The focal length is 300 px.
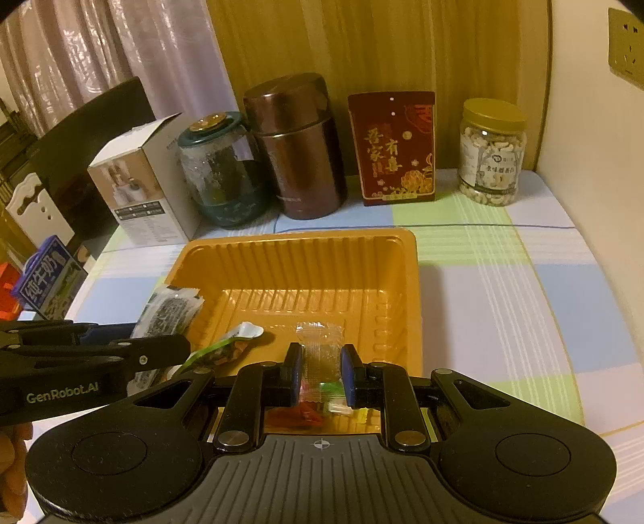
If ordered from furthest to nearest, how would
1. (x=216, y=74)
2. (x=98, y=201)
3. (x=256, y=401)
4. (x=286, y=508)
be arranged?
(x=216, y=74)
(x=98, y=201)
(x=256, y=401)
(x=286, y=508)

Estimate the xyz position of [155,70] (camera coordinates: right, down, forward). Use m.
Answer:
(-0.786, -0.985, 1.001)

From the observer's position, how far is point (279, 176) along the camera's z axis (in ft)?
1.287

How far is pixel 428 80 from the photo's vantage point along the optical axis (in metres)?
0.351

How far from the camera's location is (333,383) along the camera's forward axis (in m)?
0.128

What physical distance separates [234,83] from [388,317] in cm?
39.9

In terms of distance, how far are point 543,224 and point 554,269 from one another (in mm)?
89

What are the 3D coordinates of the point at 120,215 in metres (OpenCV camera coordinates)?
(-0.339, -0.108, 0.419)

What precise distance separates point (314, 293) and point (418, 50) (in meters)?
0.369

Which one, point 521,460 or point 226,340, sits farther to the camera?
point 226,340

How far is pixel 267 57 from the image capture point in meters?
0.344

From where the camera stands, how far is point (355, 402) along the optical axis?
0.306ft

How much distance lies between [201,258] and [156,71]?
1321mm

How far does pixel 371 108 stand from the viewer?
1.027ft

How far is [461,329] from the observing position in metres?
0.278

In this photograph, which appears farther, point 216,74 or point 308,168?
point 216,74

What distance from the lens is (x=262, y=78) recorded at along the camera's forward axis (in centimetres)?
37.0

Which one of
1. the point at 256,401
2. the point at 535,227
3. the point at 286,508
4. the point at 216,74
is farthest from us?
the point at 216,74

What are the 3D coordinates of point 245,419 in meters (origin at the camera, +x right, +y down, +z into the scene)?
(-0.018, 0.033, 0.063)

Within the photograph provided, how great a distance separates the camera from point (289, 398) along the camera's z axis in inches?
3.51

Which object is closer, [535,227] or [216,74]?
[535,227]

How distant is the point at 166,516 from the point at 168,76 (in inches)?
61.69

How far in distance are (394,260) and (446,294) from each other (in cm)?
7.5
